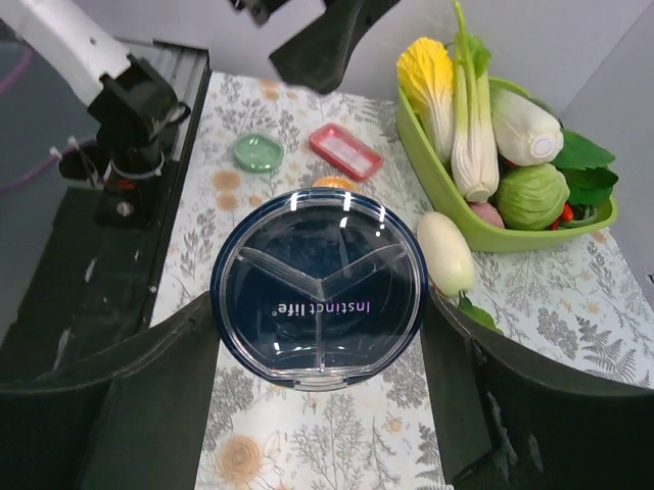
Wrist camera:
Any idea how wide the lid at pixel (319,281) is?
(a) 2.8 inches
(b) 6.0 inches
Answer:
(a)
